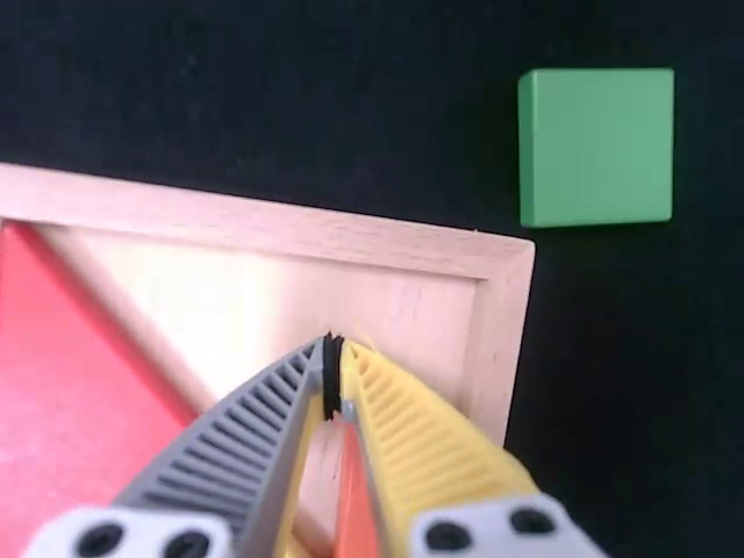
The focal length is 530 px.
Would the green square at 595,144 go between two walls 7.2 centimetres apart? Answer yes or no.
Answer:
yes
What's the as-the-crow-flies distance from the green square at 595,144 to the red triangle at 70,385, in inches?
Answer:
5.3 inches
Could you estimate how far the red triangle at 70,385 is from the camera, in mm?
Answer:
124 millimetres
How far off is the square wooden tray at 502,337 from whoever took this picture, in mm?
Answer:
135 millimetres
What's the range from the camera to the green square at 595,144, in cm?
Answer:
12.4 centimetres
